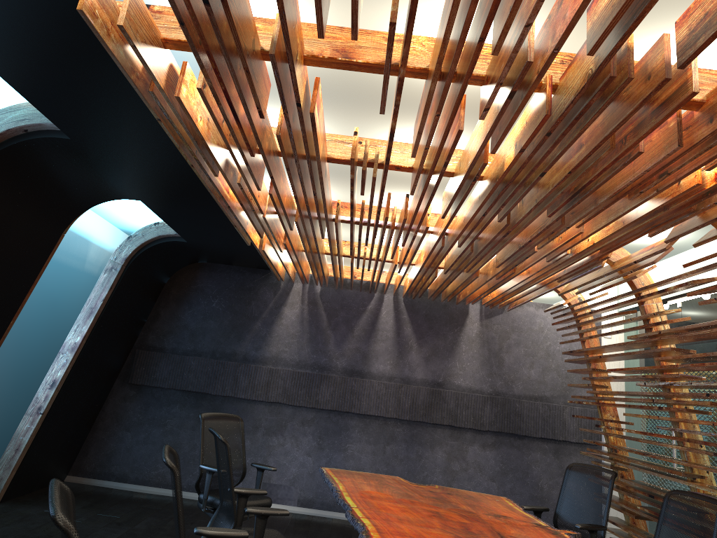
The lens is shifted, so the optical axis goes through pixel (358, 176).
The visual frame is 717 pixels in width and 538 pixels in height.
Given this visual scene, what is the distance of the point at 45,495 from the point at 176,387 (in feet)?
6.21

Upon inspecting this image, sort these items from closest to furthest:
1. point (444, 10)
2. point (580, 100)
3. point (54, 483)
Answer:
point (54, 483)
point (444, 10)
point (580, 100)

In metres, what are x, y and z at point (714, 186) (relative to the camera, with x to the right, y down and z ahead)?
(1.96, 0.05, 3.38)

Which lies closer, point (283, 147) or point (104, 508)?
point (283, 147)

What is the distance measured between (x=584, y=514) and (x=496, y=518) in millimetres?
1173

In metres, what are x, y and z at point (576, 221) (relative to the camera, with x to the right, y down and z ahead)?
(1.52, 0.31, 4.28)

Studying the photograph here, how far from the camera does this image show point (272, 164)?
4115mm

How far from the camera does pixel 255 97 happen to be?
3019mm

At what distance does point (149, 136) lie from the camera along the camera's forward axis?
4115mm

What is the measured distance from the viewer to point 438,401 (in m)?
8.37

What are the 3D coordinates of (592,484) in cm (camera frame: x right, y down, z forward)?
(206, 270, 540)

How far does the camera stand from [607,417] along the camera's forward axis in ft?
22.3

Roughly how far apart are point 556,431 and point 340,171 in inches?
199

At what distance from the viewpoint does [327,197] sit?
185 inches

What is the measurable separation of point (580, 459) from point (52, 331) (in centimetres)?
724

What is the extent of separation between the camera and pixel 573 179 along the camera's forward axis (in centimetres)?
360

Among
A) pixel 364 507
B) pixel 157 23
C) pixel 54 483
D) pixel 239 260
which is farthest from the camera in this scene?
pixel 239 260

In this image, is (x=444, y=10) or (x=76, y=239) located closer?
(x=444, y=10)

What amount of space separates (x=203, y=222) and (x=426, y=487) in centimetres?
338

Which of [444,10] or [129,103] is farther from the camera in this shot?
[129,103]

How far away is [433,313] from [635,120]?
20.3 ft

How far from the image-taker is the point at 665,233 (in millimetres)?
6518

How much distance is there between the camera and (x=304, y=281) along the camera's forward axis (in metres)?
8.82
